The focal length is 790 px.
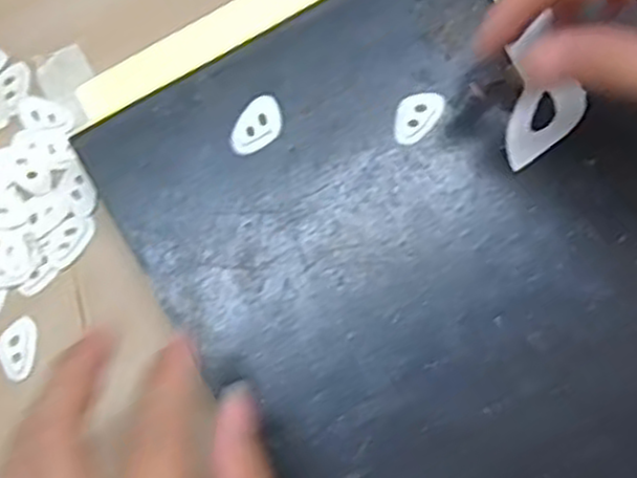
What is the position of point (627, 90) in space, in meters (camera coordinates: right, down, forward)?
(0.100, -0.048, 0.252)

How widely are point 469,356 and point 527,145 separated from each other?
9.1cm

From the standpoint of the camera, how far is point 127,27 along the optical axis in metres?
0.367

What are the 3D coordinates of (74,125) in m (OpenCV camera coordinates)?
(-0.110, -0.051, 0.357)

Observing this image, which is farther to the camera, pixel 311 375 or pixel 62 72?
pixel 62 72

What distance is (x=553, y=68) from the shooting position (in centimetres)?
26.3

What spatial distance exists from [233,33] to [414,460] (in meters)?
0.196

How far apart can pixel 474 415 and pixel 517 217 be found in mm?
82

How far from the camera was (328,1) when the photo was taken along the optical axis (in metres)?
0.341

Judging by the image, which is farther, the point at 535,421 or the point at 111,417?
the point at 535,421

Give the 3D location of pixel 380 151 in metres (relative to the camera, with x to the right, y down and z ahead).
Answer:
(0.026, -0.036, 0.328)

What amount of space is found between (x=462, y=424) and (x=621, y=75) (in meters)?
0.142

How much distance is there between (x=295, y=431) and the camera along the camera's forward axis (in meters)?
0.308

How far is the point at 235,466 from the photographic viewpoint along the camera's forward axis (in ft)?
0.803

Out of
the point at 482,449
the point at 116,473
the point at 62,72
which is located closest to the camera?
the point at 116,473

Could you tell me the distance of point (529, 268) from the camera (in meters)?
0.316

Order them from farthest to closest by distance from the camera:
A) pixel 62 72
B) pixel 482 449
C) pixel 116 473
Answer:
pixel 62 72
pixel 482 449
pixel 116 473

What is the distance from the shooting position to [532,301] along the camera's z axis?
1.029 feet

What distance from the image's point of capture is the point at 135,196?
1.072ft

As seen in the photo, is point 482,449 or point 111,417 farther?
point 482,449

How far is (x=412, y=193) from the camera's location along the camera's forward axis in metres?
0.324

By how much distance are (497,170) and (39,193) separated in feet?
0.654

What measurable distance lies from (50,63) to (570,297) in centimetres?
25.1
